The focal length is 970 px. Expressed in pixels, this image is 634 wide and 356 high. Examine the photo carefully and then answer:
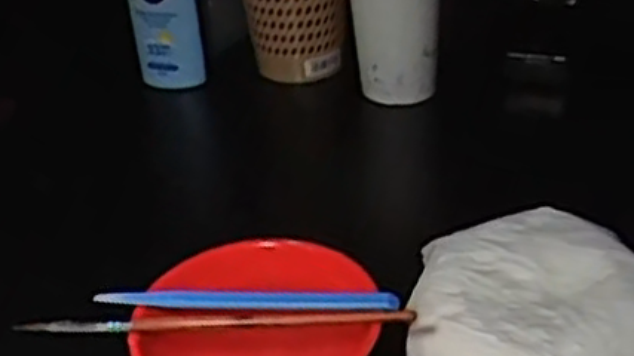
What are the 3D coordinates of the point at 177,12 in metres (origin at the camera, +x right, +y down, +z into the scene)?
(-0.103, -0.123, 0.714)

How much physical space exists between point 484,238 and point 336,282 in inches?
3.12

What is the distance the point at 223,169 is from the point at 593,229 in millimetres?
402

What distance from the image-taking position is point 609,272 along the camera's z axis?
45.7cm

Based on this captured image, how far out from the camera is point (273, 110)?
77.0 cm

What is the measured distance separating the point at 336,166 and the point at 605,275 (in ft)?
1.24

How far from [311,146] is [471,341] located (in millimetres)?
379

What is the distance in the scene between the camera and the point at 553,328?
437mm

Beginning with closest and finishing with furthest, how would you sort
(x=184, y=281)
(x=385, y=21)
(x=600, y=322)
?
1. (x=600, y=322)
2. (x=184, y=281)
3. (x=385, y=21)

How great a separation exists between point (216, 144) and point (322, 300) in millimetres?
379

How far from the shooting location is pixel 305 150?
2.620 ft

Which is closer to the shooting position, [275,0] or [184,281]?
[184,281]

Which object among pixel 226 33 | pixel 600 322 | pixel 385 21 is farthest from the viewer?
pixel 226 33

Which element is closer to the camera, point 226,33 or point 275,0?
point 275,0

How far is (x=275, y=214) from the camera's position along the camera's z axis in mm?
840

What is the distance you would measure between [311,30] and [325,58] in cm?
2.9

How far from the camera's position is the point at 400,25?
2.174 feet

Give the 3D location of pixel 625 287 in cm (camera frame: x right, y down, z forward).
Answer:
(14.2, 5.0, 44.6)

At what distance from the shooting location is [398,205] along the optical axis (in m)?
0.87

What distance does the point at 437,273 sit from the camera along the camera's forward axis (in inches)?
18.83

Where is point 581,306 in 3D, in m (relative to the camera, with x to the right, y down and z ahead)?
(0.123, 0.059, 0.452)

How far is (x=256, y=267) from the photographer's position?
482mm

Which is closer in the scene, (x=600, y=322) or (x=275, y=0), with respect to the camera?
(x=600, y=322)
